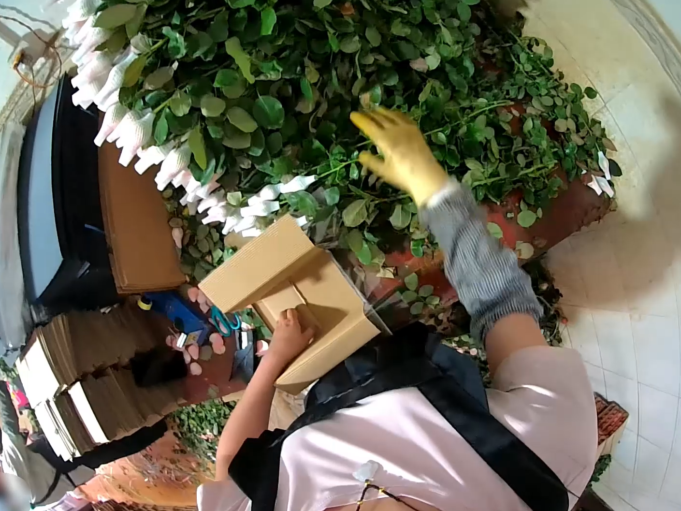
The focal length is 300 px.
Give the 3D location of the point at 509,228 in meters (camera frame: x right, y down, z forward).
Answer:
(0.423, -0.064, 0.657)

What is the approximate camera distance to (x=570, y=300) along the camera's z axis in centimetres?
113.8

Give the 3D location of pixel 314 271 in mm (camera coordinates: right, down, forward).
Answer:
(-58, 36, 662)

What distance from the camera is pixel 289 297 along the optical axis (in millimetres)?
671

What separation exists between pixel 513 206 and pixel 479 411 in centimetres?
59.5

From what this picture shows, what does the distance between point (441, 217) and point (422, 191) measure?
50mm

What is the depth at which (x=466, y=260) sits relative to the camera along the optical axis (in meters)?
0.401

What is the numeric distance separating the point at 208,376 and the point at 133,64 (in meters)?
0.727

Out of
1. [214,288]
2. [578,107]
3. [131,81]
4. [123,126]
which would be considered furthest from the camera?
[578,107]

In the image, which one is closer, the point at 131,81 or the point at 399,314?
the point at 131,81

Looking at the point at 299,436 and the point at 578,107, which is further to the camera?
the point at 578,107

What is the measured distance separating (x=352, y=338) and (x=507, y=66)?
2.810ft

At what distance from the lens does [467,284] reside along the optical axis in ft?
1.360

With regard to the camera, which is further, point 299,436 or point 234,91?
point 234,91

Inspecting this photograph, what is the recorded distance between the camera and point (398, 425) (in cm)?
23.8

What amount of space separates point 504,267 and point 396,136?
0.250m

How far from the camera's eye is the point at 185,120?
370 millimetres

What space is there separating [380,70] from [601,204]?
762 mm

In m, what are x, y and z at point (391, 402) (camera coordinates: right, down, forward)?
(0.049, 0.145, 0.265)

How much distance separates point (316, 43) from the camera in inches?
15.53

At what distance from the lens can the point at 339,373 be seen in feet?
1.701

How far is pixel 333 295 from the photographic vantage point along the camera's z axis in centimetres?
66.1

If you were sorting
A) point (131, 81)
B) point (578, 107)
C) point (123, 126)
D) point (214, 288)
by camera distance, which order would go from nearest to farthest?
point (131, 81) → point (123, 126) → point (214, 288) → point (578, 107)
